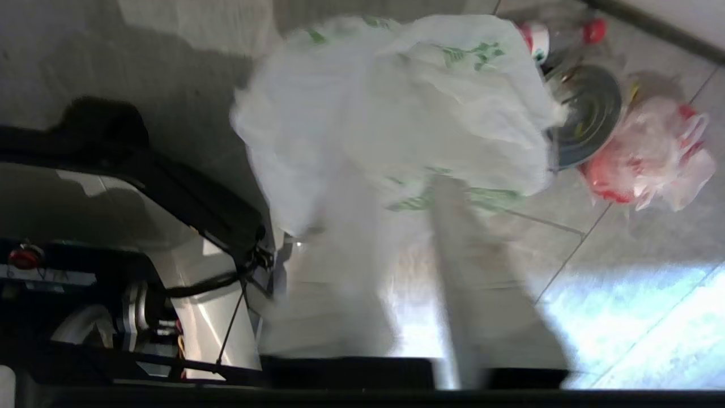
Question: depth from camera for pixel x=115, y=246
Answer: ~0.441 m

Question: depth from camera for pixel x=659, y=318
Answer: ~1.008 m

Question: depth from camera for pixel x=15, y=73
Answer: ~0.545 m

